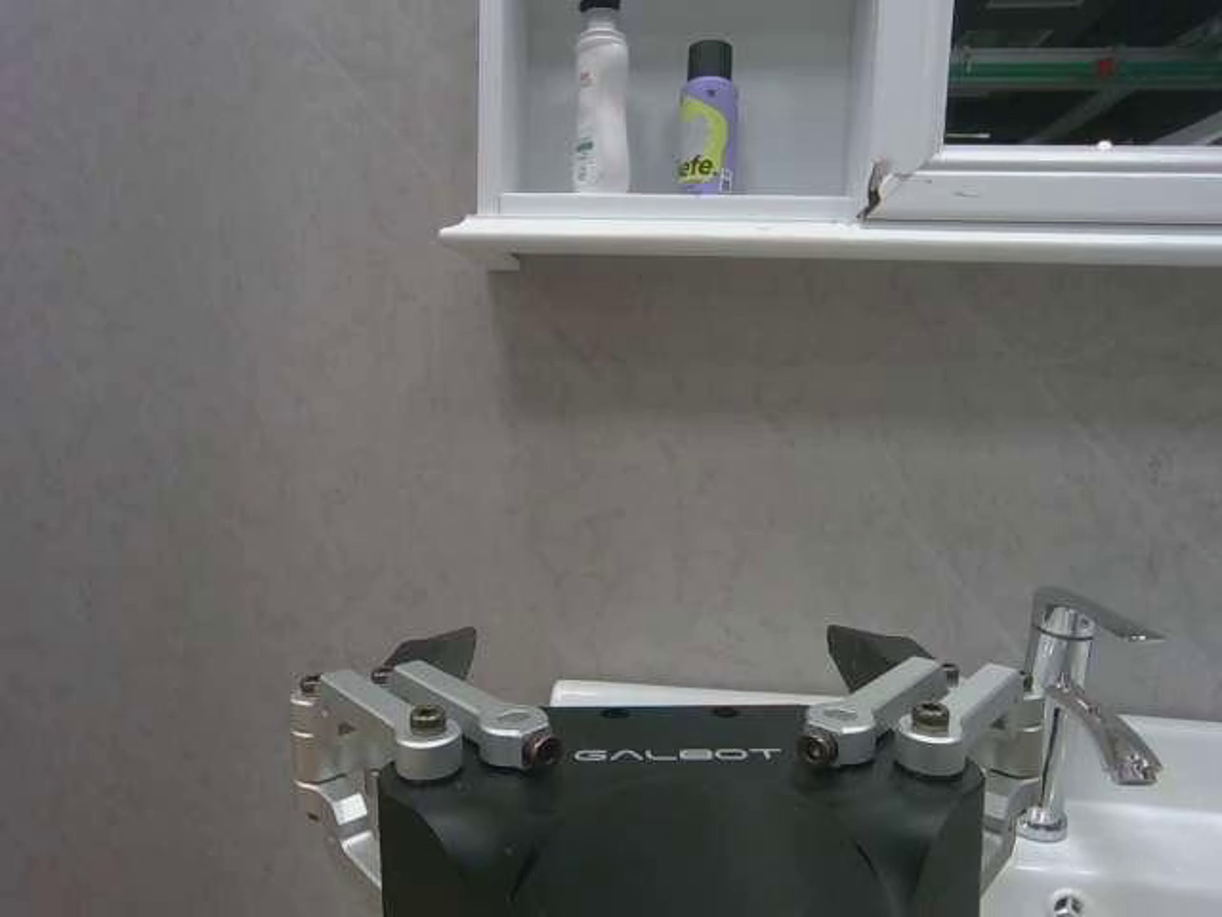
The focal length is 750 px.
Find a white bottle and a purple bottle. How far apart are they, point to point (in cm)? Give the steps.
White bottle: at (600, 151), depth ≈ 54.3 cm
Purple bottle: at (711, 96), depth ≈ 54.4 cm
Difference in the image plane ≈ 9.0 cm
Depth difference = 54.4 - 54.3 = 0.1 cm
Total distance = sqrt(difference in the image plane^2 + depth difference^2) = sqrt(9.0^2 + 0.1^2) = 9.0 cm
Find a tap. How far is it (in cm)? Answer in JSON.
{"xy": [1066, 621], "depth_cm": 52.7}
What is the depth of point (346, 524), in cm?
67.7
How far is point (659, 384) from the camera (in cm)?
63.3
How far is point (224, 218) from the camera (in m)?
0.653
